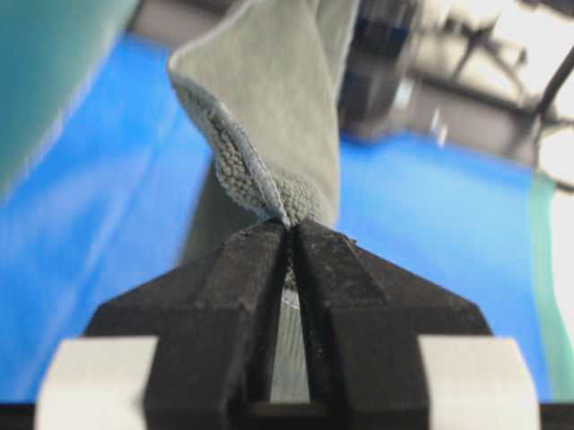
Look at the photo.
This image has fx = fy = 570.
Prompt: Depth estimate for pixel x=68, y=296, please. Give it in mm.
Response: 627 mm

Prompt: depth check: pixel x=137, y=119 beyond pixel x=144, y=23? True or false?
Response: false

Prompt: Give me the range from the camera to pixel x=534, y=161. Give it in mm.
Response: 905 mm

